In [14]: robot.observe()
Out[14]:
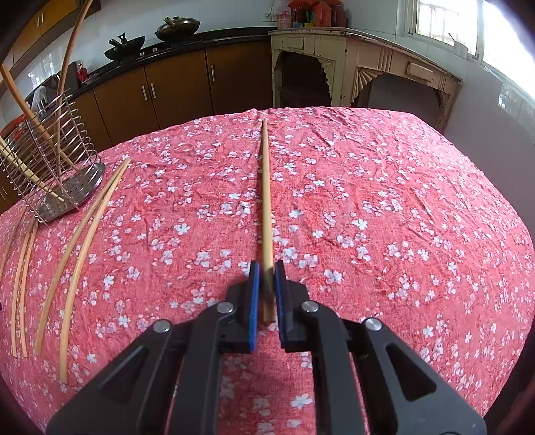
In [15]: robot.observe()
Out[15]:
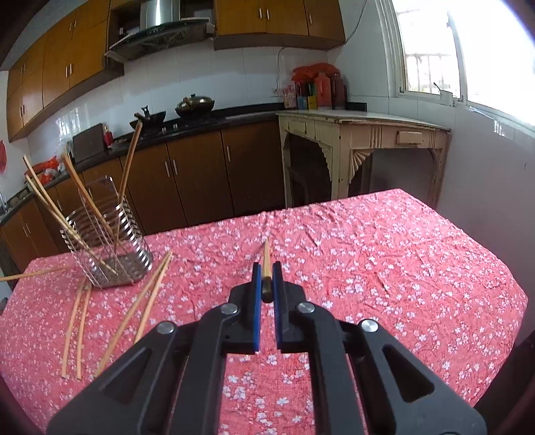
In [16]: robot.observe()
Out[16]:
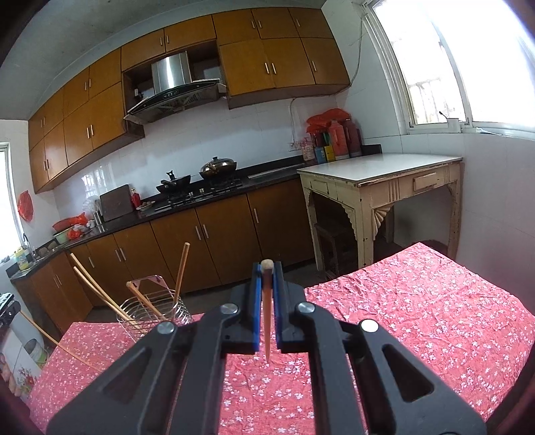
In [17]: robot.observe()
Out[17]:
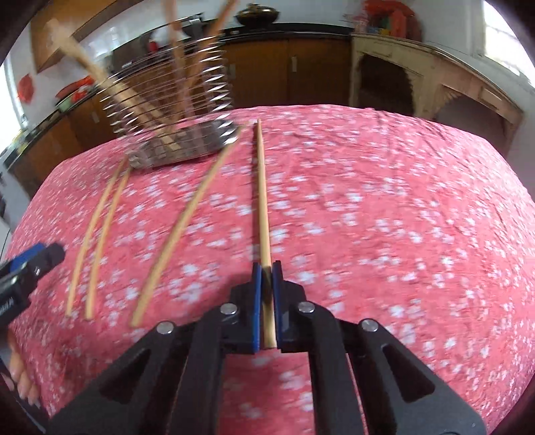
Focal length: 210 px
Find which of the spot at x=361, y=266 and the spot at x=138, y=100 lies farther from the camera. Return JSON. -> {"answer": "spot at x=138, y=100"}
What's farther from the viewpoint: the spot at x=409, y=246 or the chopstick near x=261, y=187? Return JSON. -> {"answer": "chopstick near x=261, y=187"}
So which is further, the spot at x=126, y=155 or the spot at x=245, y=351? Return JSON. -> {"answer": "spot at x=126, y=155"}
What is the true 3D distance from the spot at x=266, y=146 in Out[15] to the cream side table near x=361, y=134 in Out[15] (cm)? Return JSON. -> {"answer_cm": 81.1}
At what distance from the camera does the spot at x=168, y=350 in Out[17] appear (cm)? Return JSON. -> {"answer_cm": 5.4}
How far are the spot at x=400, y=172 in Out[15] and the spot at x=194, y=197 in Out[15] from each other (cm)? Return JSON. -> {"answer_cm": 147.8}
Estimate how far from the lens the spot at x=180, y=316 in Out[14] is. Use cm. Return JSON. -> {"answer_cm": 10.5}
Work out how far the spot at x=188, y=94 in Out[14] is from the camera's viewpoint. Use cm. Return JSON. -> {"answer_cm": 100.5}
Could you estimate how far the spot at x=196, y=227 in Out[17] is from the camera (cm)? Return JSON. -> {"answer_cm": 15.2}
